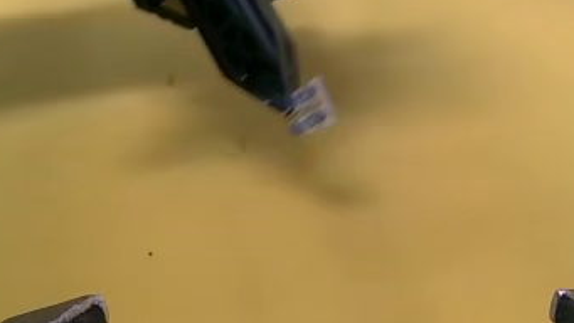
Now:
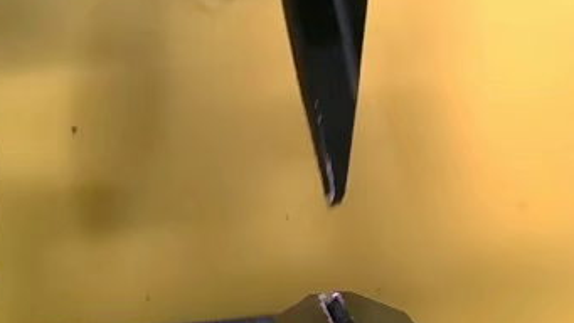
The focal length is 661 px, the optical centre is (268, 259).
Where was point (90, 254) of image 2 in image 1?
out of view
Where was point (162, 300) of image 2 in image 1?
out of view
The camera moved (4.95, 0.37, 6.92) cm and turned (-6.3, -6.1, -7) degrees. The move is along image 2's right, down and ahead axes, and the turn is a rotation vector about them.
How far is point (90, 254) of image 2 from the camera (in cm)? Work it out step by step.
Match in image 1: out of view, so can't triangulate
Depth ≈ 17.3 cm
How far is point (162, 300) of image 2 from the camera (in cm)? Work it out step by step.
Match in image 1: out of view, so can't triangulate
Depth ≈ 16.3 cm
